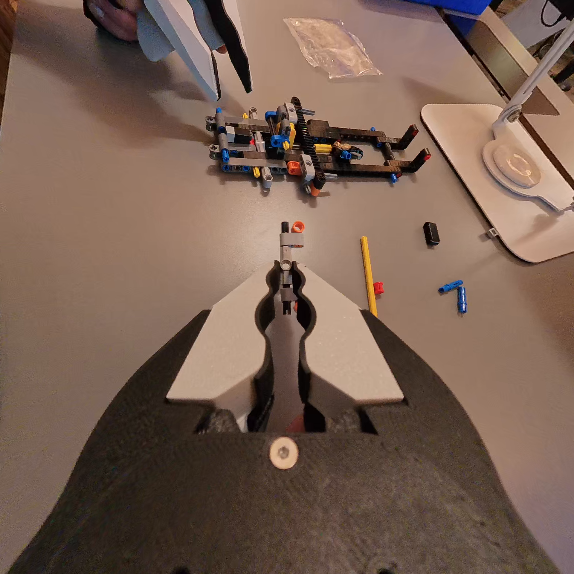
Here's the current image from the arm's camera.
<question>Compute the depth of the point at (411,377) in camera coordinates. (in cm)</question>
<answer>6.9 cm</answer>
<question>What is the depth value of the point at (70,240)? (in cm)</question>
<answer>15.5 cm</answer>
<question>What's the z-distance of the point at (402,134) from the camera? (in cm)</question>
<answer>27.5 cm</answer>
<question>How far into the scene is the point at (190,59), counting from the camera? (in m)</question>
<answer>0.174 m</answer>
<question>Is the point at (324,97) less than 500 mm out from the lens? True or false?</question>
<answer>true</answer>
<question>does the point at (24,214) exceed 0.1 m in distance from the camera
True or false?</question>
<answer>true</answer>
